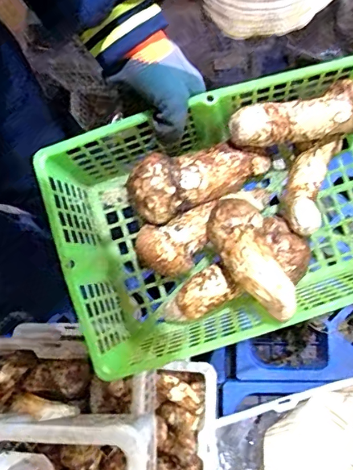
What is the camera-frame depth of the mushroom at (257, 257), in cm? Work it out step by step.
Edges: (220, 198), (288, 319)
Actual size parallel to the image plane ≈ 12.5 cm
Apparent size = √((288 - 220)² + (319 - 198)²) = 139 px
Focal length ≈ 450 px
Distance from the camera = focal length · actual size / apparent size = 450 · 12.5 / 139 = 40.5 cm
